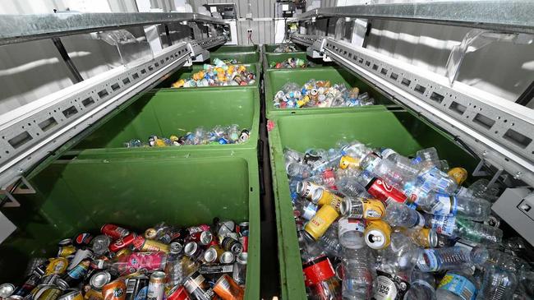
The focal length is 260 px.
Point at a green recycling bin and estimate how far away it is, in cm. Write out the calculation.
Location: (173, 122)
Edge pixels: (58, 151), (259, 105)
Span in pixels = √((259 − 58)² + (151 − 105)²) = 206 px
Real span ≈ 99.9 cm
Distance from the camera = focal length × real span ÷ span in pixels = 260 × 99.9 ÷ 206 = 126.1 cm
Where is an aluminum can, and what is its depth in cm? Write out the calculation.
Location: (321, 221)
Edge pixels: (310, 234), (333, 208)
Span in pixels = √((333 − 310)² + (234 − 208)²) = 35 px
Real span ≈ 9.9 cm
Distance from the camera = focal length × real span ÷ span in pixels = 260 × 9.9 ÷ 35 = 73.5 cm
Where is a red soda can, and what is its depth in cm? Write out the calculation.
Location: (384, 191)
Edge pixels: (367, 184), (405, 200)
Span in pixels = √((405 − 367)² + (200 − 184)²) = 41 px
Real span ≈ 12.7 cm
Distance from the camera = focal length × real span ÷ span in pixels = 260 × 12.7 ÷ 41 = 80.5 cm
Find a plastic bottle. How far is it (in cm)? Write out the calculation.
Location: (463, 228)
Edge pixels: (425, 219), (502, 237)
Span in pixels = √((502 − 425)² + (237 − 219)²) = 79 px
Real span ≈ 22.4 cm
Distance from the camera = focal length × real span ÷ span in pixels = 260 × 22.4 ÷ 79 = 73.7 cm
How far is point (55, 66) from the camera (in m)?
1.014
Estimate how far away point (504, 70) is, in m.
0.790
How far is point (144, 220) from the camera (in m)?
0.893
